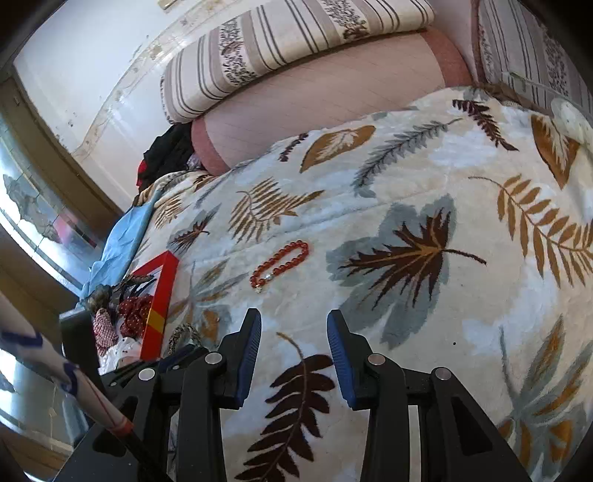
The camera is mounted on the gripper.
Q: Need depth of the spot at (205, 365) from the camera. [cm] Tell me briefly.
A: The depth of the spot at (205, 365) is 7.1 cm.
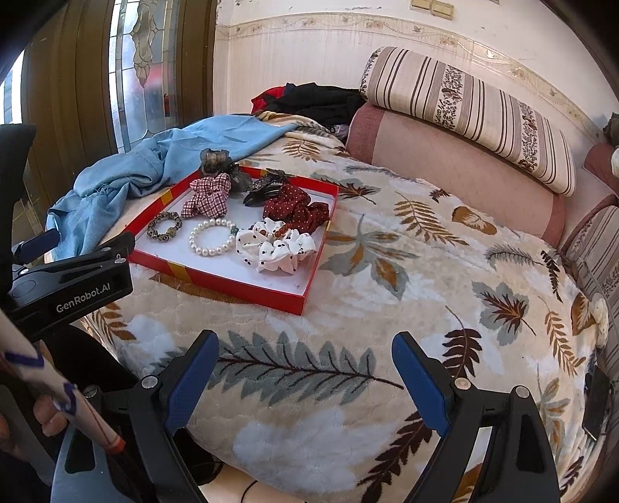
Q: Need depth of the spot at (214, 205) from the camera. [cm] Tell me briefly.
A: The depth of the spot at (214, 205) is 30.4 cm.
